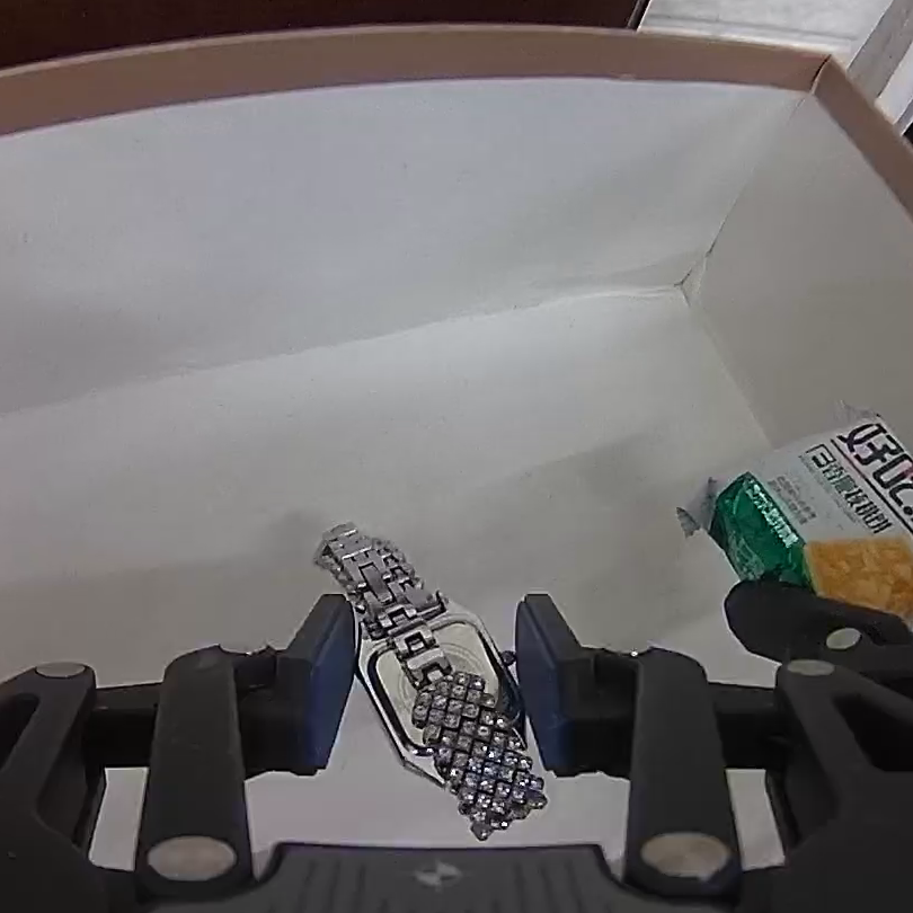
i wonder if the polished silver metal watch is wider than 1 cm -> yes
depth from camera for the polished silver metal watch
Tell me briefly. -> Depth: 14.3 cm.
